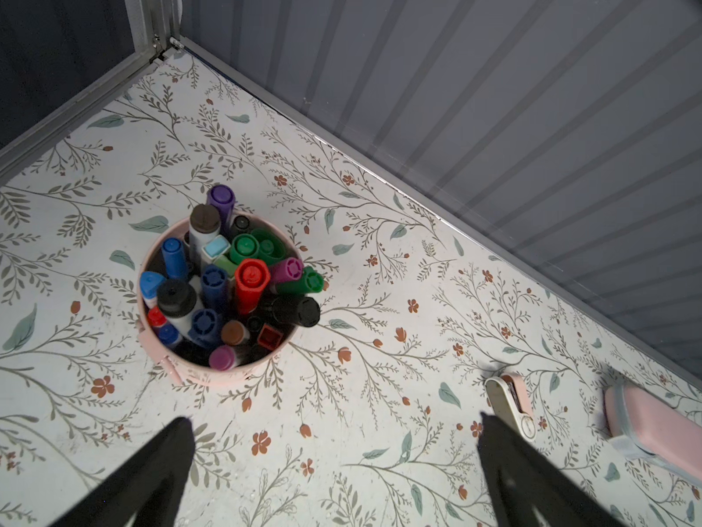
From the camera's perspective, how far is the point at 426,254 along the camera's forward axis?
1.331ft

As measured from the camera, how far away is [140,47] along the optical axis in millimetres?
385

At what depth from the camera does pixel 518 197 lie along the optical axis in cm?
43.6

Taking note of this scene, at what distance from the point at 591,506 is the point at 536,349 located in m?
0.421

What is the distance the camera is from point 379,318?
0.338 m

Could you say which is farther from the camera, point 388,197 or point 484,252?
point 484,252

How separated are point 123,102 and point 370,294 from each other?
334 mm

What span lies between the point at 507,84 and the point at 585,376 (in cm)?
39.0

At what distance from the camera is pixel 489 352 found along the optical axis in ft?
1.273

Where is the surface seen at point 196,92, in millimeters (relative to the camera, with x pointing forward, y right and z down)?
(348, -189, -194)

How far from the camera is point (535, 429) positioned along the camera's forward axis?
0.368m

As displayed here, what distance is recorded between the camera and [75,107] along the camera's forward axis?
13.06 inches

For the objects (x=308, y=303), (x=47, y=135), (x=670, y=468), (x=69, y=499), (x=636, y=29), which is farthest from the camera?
(x=670, y=468)

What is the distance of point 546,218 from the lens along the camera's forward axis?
1.475 feet

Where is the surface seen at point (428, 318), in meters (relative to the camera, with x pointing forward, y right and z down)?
(0.366, 0.093, 0.063)

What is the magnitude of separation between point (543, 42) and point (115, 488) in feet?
1.365

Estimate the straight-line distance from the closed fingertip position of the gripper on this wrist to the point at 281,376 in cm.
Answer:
19.2

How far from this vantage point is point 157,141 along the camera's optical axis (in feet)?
0.998

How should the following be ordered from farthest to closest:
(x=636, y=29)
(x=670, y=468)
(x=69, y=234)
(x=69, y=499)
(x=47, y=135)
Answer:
(x=670, y=468)
(x=47, y=135)
(x=636, y=29)
(x=69, y=234)
(x=69, y=499)

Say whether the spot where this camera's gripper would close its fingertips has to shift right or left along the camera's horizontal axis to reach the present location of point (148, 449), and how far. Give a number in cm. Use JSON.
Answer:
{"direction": "left", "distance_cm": 4.7}

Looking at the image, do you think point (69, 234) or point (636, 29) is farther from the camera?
point (636, 29)

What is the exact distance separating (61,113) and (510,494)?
0.502 meters

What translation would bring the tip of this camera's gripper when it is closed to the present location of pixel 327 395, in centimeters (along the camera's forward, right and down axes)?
(18.8, -1.7, 6.9)

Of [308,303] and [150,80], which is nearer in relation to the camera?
[308,303]

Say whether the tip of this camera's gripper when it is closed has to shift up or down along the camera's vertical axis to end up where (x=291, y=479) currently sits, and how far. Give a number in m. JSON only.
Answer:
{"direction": "down", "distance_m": 0.119}

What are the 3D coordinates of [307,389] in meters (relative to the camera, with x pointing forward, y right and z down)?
(0.277, -0.041, 0.112)

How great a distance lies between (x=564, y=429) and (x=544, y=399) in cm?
3.9
